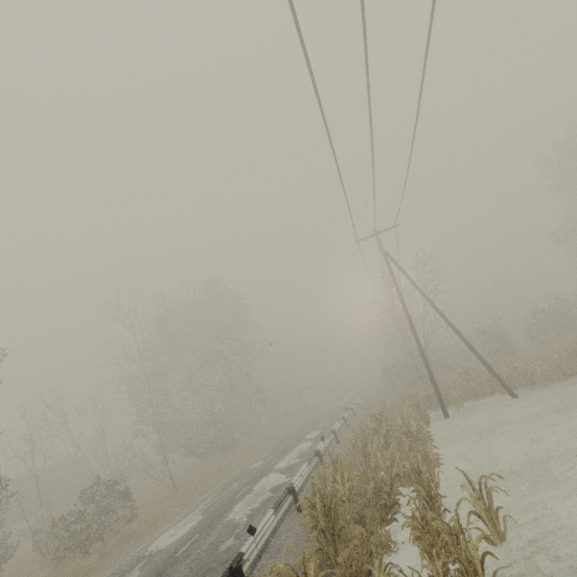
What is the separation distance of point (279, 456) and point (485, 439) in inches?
542

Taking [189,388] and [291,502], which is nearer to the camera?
[291,502]

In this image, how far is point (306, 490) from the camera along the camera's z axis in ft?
47.6

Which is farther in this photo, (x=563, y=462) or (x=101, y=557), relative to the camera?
(x=101, y=557)

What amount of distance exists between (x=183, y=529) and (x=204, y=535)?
255 cm

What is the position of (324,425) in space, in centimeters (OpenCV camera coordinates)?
(325, 1268, 2982)

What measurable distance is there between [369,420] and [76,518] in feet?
54.2

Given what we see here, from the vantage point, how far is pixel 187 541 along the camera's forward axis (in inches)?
496

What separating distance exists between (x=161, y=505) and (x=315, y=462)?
439 inches

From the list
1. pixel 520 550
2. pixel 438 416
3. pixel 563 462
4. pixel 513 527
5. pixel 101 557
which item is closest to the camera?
pixel 520 550

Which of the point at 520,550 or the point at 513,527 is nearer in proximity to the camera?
the point at 520,550

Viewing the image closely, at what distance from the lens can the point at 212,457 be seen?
34.0 metres

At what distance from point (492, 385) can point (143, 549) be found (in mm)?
20534

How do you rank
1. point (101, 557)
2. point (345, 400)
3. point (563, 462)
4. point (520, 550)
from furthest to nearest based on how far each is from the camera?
point (345, 400) > point (101, 557) > point (563, 462) > point (520, 550)

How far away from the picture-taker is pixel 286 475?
17.5 meters

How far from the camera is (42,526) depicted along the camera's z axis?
18.2 metres

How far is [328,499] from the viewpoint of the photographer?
879 cm

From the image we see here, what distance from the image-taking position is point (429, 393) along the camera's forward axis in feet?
75.0

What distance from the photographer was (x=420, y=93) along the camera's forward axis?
9.38 m

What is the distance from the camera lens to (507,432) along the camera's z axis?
14.4 m
